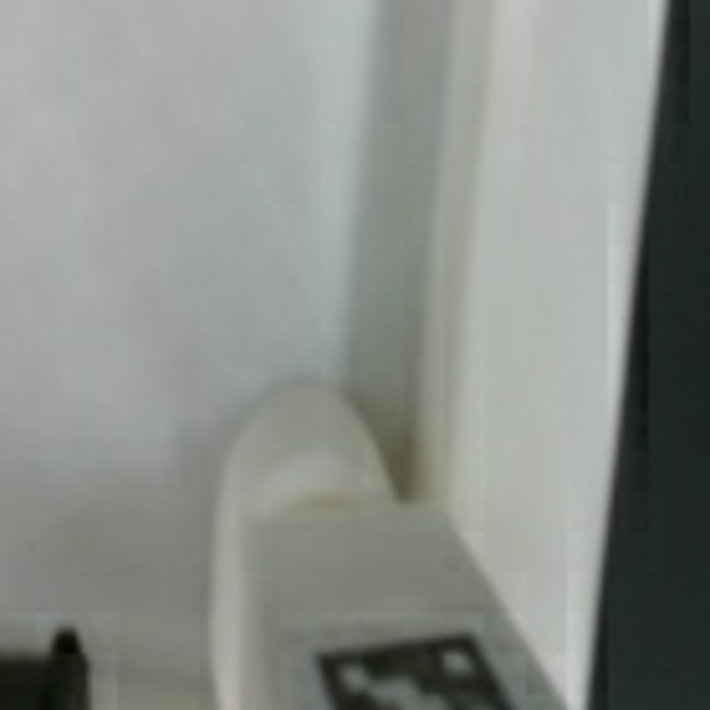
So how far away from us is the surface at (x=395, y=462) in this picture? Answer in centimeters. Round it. 15
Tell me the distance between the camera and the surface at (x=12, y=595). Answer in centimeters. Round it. 15
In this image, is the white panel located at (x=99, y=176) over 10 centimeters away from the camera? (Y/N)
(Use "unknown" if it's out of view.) Y.
